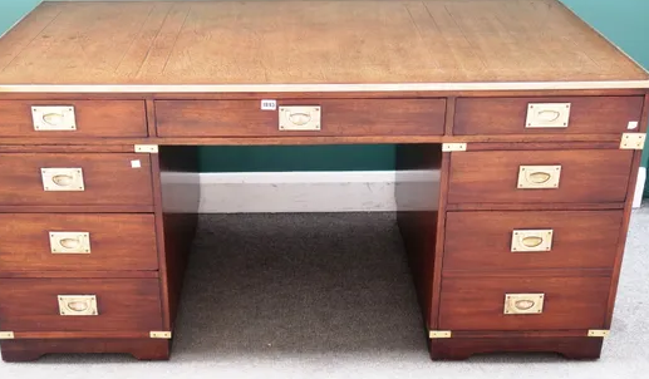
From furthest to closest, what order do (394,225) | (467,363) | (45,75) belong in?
(394,225) > (467,363) > (45,75)

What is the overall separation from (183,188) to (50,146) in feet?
1.68

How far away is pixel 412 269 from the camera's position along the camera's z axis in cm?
221

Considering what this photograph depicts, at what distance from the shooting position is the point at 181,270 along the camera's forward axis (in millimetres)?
2102

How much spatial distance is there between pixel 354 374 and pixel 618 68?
899 mm

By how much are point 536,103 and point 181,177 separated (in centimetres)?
92

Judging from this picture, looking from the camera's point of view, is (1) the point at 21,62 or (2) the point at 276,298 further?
(2) the point at 276,298

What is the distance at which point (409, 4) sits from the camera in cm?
216

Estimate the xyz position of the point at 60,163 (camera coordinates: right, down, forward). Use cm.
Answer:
(-55, -5, 166)

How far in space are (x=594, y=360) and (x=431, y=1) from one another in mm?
1027

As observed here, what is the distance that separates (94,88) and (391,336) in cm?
95

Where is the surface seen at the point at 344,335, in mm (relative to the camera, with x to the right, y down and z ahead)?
(50, 367, 2007)

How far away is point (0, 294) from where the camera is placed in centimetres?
180

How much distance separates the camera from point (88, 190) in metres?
1.69

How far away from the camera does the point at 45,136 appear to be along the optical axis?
5.35 ft

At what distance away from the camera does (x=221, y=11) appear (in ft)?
6.87

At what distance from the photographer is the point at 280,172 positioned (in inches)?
98.1

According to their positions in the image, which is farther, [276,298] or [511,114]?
[276,298]

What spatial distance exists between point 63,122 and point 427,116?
29.3 inches

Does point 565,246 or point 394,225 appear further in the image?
point 394,225

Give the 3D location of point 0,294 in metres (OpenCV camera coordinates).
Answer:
(-0.74, 0.24, 1.80)

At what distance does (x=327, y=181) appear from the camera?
2.50 metres

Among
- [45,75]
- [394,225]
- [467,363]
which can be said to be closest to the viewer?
[45,75]
